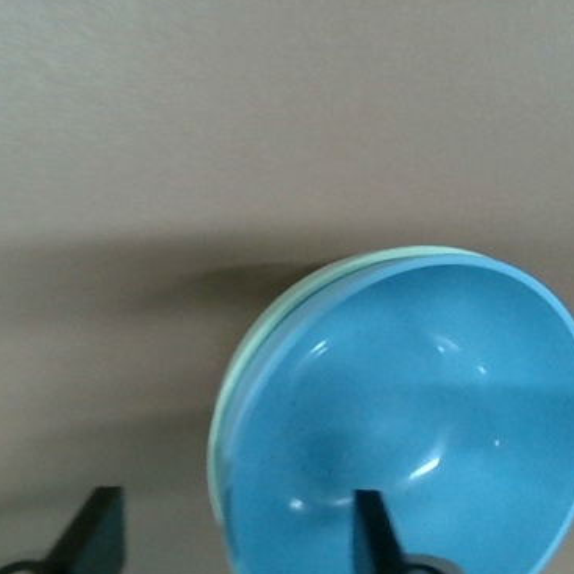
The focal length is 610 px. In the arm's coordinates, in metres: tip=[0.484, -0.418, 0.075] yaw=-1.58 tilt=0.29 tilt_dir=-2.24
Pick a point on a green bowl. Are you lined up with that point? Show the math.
Green bowl: at (219, 441)
Spot straight below the gripper: (225, 477)
Gap right in the image ≈ 0.000 m
Gap up in the image ≈ 0.010 m
Image right, in the arm's axes = (cos(yaw), sin(yaw)) = (cos(-1.58), sin(-1.58)) = (-0.009, -1.000)
Image up, in the arm's axes = (-sin(yaw), cos(yaw)) = (1.000, -0.009)
Move = gap right × image right + gap up × image up = 0.000 × (-0.009, -1.000) + 0.010 × (1.000, -0.009) = (0.010, 0.000) m
Goal = tip + move = (0.484, -0.418) + (0.010, 0.000) = (0.494, -0.418) m
Distance to move = √(0.010² + 0.000²) = 0.010 m
Lined up (within 0.02 m)? 0.010 < 0.02, so yes
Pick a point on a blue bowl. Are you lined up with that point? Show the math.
Blue bowl: at (427, 438)
Spot straight below the gripper: (225, 477)
Gap right in the image ≈ 0.086 m
Gap up in the image ≈ -0.019 m, after correcting for the viewing angle (in raw pixels, the point is above the landing spot)
Image right, in the arm's axes = (cos(yaw), sin(yaw)) = (cos(-1.58), sin(-1.58)) = (-0.009, -1.000)
Image up, in the arm's axes = (-sin(yaw), cos(yaw)) = (1.000, -0.009)
Move = gap right × image right + gap up × image up = 0.086 × (-0.009, -1.000) + (-0.019) × (1.000, -0.009) = (-0.020, -0.086) m
Goal = tip + move = (0.484, -0.418) + (-0.020, -0.086) = (0.464, -0.504) m
Distance to move = √((-0.020)² + (-0.086)²) = 0.088 m
Lined up (within 0.02 m)? 0.088 ≥ 0.02, so no
